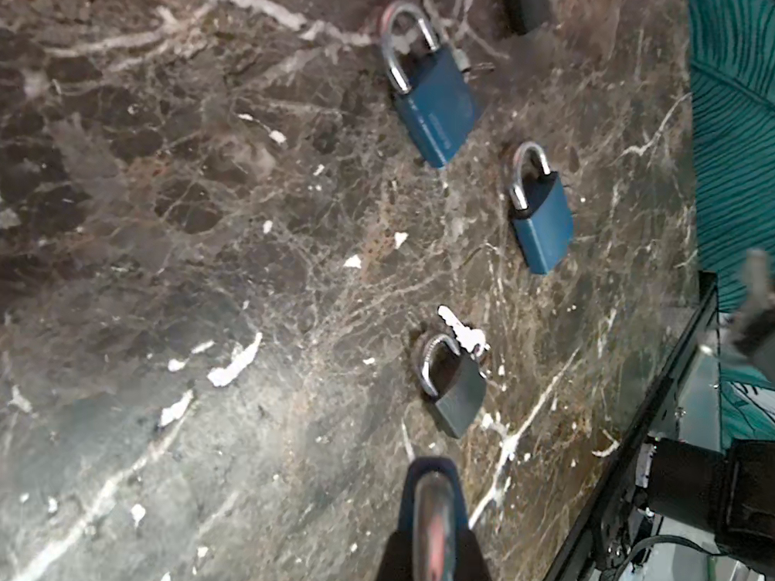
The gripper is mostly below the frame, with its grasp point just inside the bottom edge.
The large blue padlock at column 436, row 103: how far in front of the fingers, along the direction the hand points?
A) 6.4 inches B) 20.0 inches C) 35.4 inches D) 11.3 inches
A
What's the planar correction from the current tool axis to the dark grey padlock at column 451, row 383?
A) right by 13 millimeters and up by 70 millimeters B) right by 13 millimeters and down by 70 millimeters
B
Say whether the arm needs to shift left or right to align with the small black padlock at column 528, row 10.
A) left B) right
B
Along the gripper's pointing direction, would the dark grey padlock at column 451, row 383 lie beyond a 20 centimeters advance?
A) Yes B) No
B
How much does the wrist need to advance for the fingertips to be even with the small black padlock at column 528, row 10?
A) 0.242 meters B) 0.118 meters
A
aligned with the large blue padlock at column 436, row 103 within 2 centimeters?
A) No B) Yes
A
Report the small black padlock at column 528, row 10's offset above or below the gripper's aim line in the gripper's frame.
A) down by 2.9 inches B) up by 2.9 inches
B
